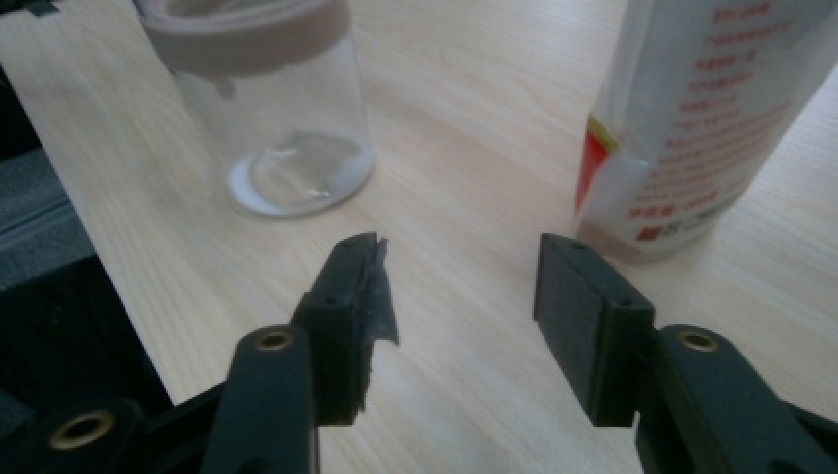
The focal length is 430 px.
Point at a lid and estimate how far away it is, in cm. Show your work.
Location: (220, 38)
Endpoints: (151, 38), (340, 38)
Size in the image = 340 - 151 = 189 px
Physical size ≈ 7.1 cm
Distance = focal length · physical size / size in the image = 430 · 7.1 / 189 = 16.2 cm
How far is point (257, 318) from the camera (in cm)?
18.1
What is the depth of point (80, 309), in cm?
32.8
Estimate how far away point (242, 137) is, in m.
0.19
